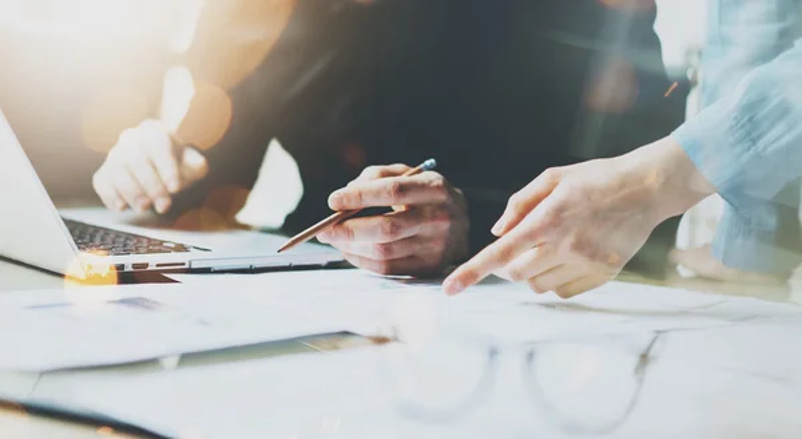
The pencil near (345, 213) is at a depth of 30.9 in.
